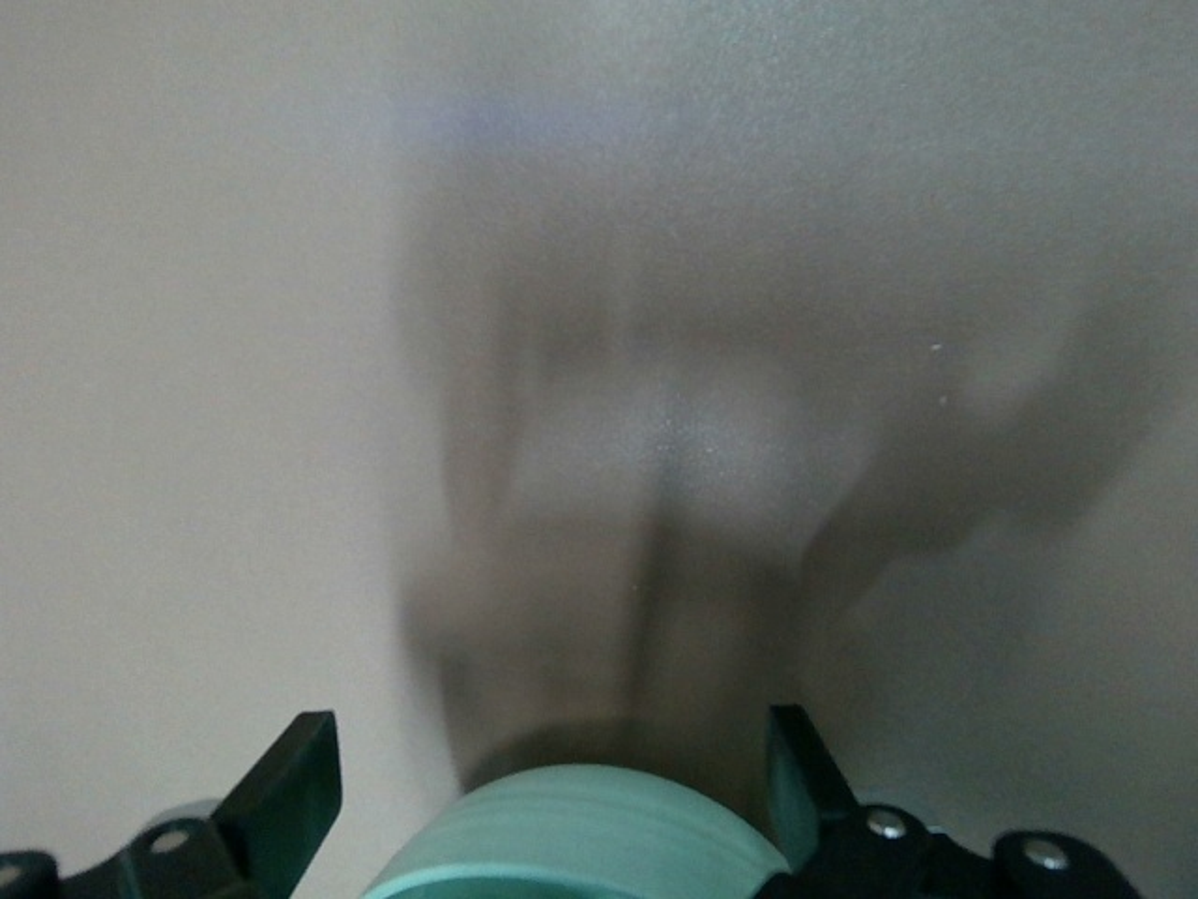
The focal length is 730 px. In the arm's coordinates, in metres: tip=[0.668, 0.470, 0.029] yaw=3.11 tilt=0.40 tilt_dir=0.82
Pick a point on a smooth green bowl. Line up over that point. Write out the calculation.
Smooth green bowl: pixel (568, 832)
Spot straight below the gripper: (586, 647)
Offset right in the picture ≈ 0.010 m, after correcting for the viewing angle (in raw pixels, the point is left of the landing spot)
Offset up in the picture ≈ -0.008 m
Picture right, in the arm's axes = (cos(yaw), sin(yaw)) = (cos(3.11), sin(3.11)) = (-1.000, 0.032)
Picture up, in the arm's axes = (-sin(yaw), cos(yaw)) = (-0.032, -1.000)
Move = offset right × picture right + offset up × picture up = 0.010 × (-1.000, 0.032) + (-0.008) × (-0.032, -1.000) = (-0.010, 0.008) m
Target = tip + move = (0.668, 0.470) + (-0.010, 0.008) = (0.658, 0.478) m
Length of the move = √((-0.010)² + 0.008²) = 0.013 m
Lined up to begin with (within 0.02 m)? 0.013 < 0.02, so yes
